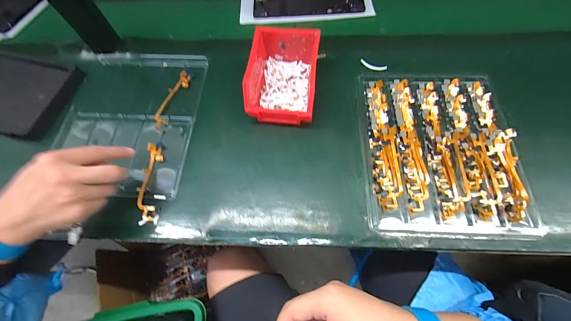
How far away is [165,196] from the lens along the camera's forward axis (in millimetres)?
378

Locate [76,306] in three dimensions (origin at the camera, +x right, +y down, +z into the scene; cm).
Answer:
(-83.9, 58.7, 101.4)

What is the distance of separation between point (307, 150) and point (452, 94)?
26.7 cm

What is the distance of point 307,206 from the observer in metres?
0.36

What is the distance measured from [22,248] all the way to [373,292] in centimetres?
54.6

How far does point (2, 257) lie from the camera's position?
28.1 cm

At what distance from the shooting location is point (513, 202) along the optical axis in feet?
1.14

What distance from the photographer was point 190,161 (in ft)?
1.31

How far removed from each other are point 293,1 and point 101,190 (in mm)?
534

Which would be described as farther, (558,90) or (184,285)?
(184,285)

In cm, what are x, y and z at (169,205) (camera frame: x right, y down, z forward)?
(-17.2, 6.7, 37.4)

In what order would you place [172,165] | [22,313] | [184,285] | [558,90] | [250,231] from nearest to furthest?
[250,231] < [172,165] < [558,90] < [22,313] < [184,285]

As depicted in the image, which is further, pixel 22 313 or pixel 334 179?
pixel 22 313

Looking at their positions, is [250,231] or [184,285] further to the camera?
[184,285]

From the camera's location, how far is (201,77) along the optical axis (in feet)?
1.54

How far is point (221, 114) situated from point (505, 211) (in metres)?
0.44

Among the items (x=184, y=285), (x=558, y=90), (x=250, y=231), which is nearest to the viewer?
(x=250, y=231)

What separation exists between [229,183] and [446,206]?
30.9 centimetres

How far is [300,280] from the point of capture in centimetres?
99.0

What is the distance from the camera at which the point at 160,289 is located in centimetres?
86.3

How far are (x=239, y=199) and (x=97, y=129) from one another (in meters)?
0.28

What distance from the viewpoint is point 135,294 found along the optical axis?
0.83 metres

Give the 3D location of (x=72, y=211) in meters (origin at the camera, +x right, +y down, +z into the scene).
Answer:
(-0.248, 0.060, 0.294)
